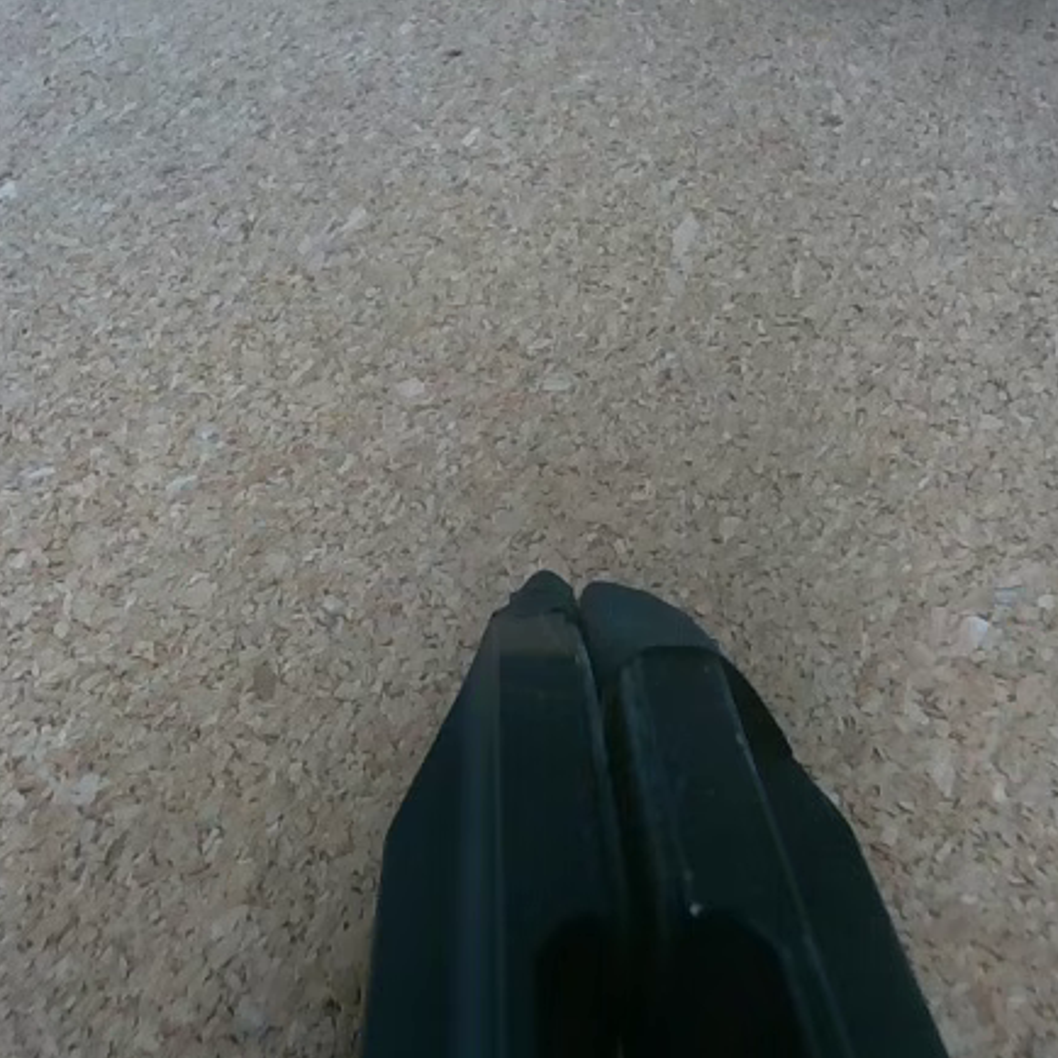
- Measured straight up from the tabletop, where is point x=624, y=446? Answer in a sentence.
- Its height is 0.0 in.
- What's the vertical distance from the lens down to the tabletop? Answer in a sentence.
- It's 3.7 in up.
